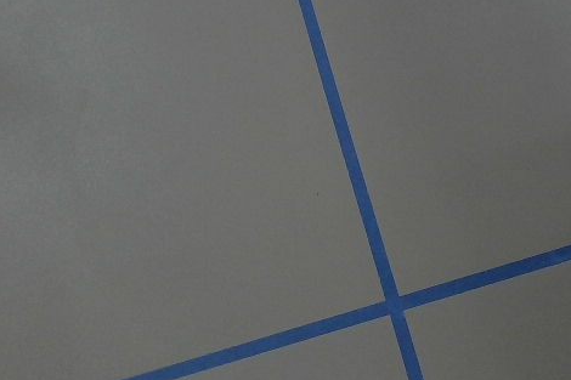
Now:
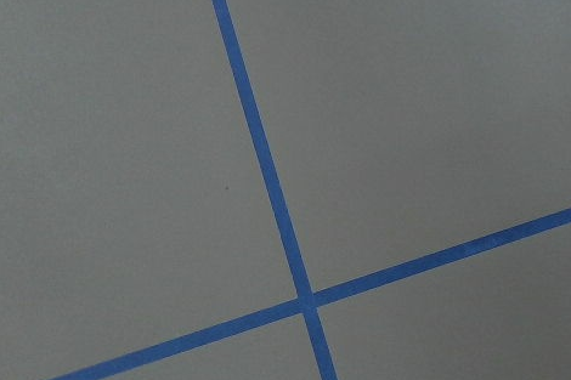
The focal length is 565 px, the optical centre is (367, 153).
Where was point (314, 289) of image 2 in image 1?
[400, 292]
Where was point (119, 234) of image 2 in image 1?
[221, 237]
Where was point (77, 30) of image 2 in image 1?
[182, 49]
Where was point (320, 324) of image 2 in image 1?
[406, 327]
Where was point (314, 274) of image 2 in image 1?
[400, 278]
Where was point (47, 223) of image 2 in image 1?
[158, 226]
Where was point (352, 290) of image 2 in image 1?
[438, 295]
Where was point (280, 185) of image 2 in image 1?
[367, 191]
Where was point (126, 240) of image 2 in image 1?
[227, 242]
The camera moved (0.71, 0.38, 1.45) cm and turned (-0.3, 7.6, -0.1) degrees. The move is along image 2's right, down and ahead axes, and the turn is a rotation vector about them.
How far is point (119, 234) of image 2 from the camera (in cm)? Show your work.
Same point in image 1: (221, 237)
Lens distortion: small
Without the rotation = (221, 237) rotated by (0.3, -7.6, 0.1) degrees = (138, 237)
Shift in x = 138 − 119 = 19 px
Pixels from centre = 138 − 367 = -229 px
Depth = (focal length × move right − pixels from centre × move ahead) ÷ shift = (565 × 0.71 − (-229) × 1.45) ÷ 19 = (401.15 − (-332.05)) ÷ 19 = 733.2 ÷ 19 = 38.6 cm
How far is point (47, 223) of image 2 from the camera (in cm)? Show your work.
Same point in image 1: (158, 226)
Lens distortion: small
Without the rotation = (158, 226) rotated by (0.3, -7.6, 0.1) degrees = (68, 227)
Shift in x = 68 − 47 = 21 px
Pixels from centre = 68 − 367 = -299 px
Depth = (focal length × move right − pixels from centre × move ahead) ÷ shift = (565 × 0.71 − (-299) × 1.45) ÷ 21 = (401.15 − (-433.55)) ÷ 21 = 834.7 ÷ 21 = 39.7 cm
